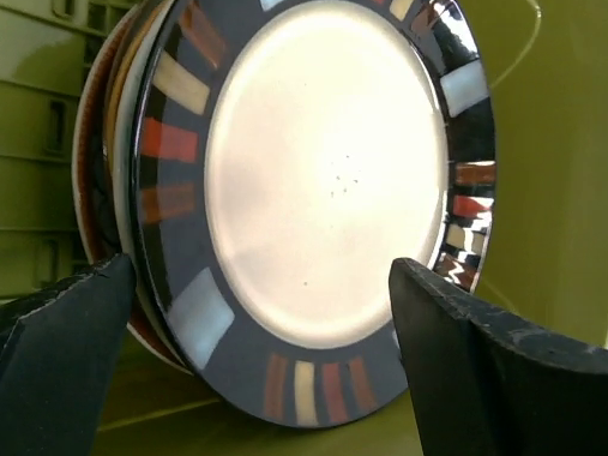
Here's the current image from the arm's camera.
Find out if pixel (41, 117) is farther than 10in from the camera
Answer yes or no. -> No.
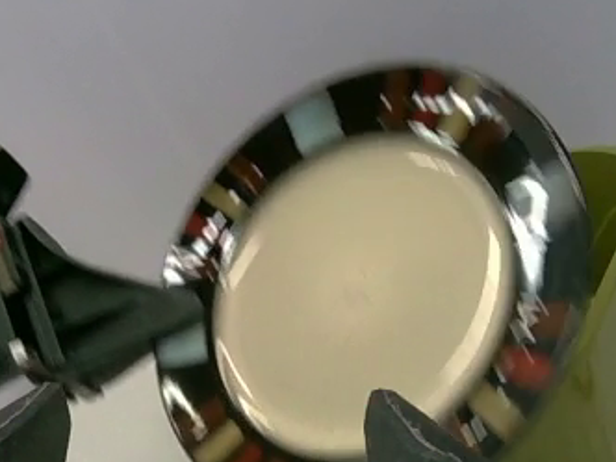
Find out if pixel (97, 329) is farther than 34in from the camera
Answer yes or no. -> No.
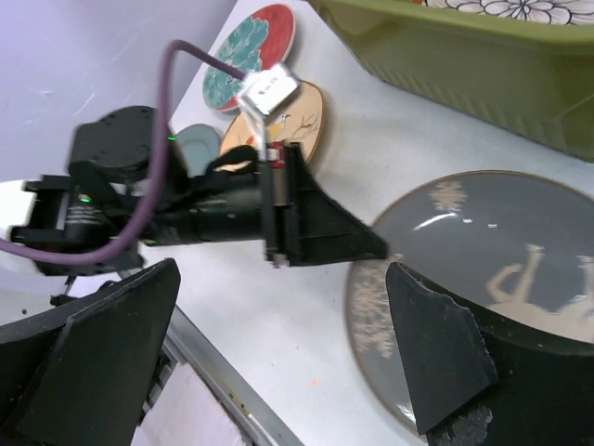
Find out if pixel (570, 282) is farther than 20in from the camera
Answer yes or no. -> No.
